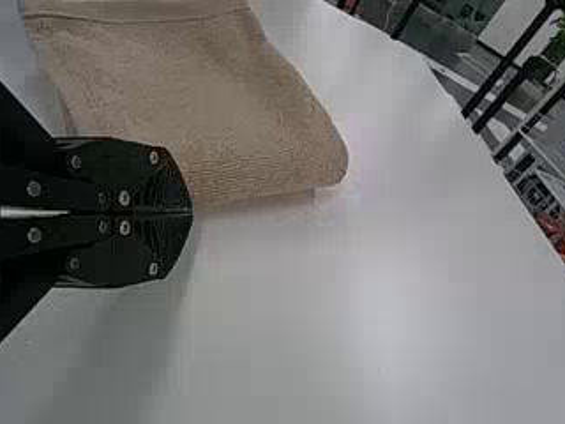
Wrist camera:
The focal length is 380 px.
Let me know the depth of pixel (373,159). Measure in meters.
0.401 m

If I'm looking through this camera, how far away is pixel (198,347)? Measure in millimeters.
188 mm

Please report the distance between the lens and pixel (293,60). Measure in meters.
0.509 m

